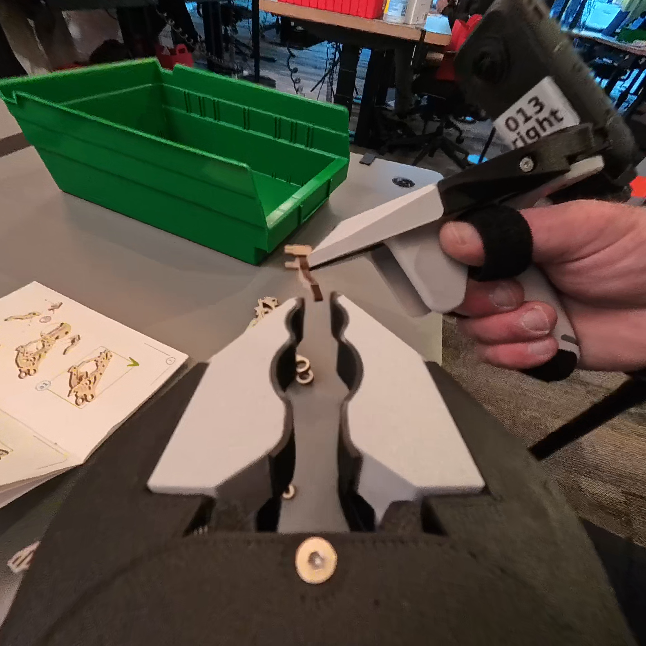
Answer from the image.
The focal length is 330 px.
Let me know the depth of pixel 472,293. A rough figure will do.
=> around 18 cm
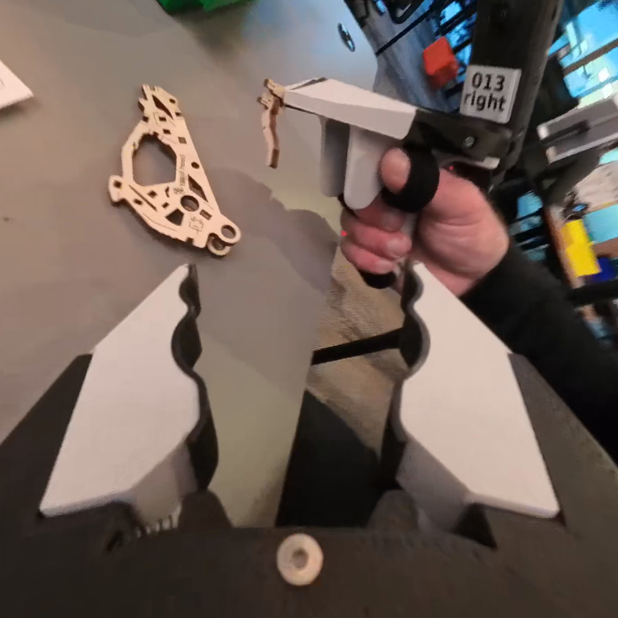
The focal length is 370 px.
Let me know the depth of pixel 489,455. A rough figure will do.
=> around 7 cm
